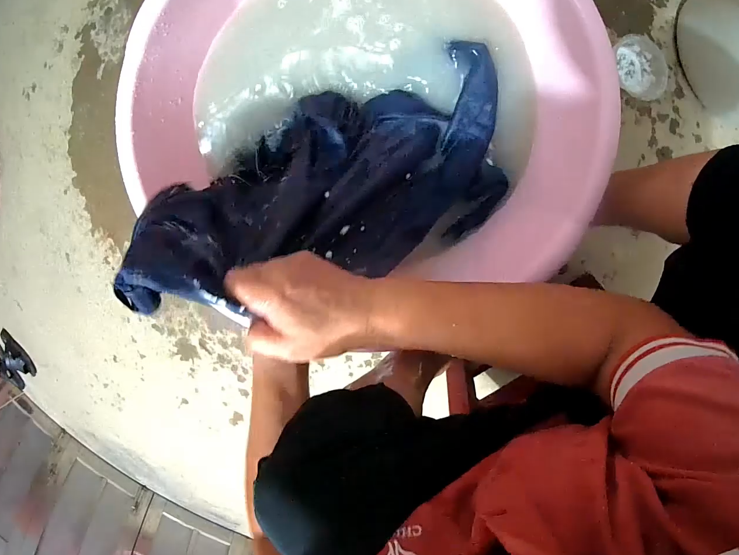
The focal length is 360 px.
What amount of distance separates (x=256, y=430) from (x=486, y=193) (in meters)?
0.411

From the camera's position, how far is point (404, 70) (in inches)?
15.94

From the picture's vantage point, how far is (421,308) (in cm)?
26.6

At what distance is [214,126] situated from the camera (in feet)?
1.469

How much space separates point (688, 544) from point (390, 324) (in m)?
0.237

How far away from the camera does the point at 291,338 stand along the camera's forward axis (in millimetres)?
268

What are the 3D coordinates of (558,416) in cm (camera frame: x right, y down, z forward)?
(18.5, 13.7, 30.1)

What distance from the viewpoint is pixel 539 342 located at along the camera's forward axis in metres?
0.230

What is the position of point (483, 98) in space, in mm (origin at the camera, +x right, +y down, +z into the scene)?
(132, -222, 386)

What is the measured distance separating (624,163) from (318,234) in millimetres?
521

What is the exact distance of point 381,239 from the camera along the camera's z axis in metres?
0.401

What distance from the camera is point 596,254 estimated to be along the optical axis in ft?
1.902

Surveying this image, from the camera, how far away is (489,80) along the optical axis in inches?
14.72

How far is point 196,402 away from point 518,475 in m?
0.925

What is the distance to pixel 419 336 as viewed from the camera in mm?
262

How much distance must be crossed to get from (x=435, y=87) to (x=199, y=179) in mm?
345

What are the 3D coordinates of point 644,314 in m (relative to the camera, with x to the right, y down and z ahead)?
(0.203, 0.024, 0.209)
